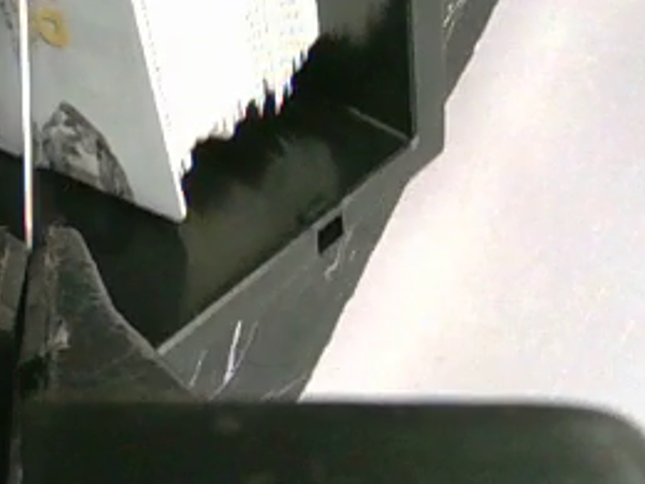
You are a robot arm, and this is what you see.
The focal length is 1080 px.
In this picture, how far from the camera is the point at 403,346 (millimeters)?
433 mm.
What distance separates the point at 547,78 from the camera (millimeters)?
408 mm or so.
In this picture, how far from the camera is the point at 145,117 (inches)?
It's about 7.3 in away.
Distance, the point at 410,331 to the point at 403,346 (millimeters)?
The distance is about 7 mm.
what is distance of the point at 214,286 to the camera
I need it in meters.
Close to 0.199 m.
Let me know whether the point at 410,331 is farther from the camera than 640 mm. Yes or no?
No.
